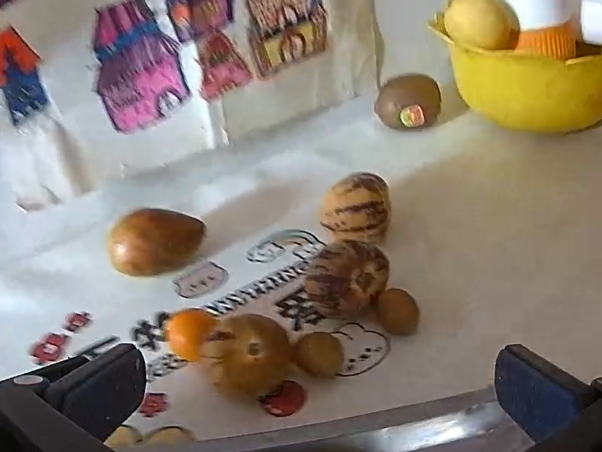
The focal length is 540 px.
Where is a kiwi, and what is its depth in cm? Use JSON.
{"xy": [408, 101], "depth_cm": 50.6}
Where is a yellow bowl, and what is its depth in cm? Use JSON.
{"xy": [539, 82], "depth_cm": 42.7}
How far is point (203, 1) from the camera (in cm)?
42.2
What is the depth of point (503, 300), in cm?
33.3
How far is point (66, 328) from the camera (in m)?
0.368
